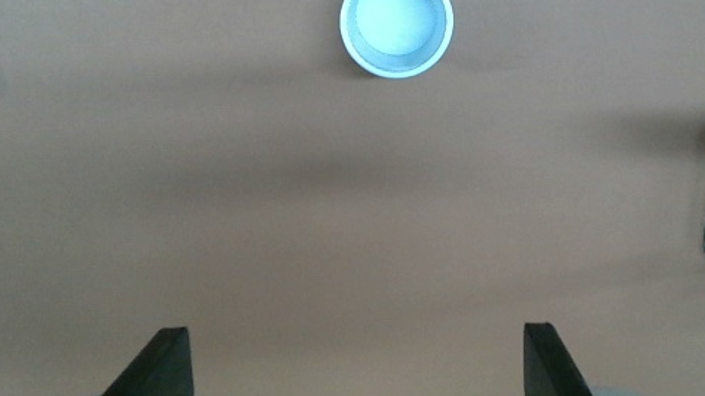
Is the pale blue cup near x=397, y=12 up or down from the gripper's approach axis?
up
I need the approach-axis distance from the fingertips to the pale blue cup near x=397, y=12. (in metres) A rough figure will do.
0.39 metres
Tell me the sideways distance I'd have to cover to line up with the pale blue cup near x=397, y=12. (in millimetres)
16 millimetres to the right
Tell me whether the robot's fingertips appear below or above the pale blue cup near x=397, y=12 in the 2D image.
below
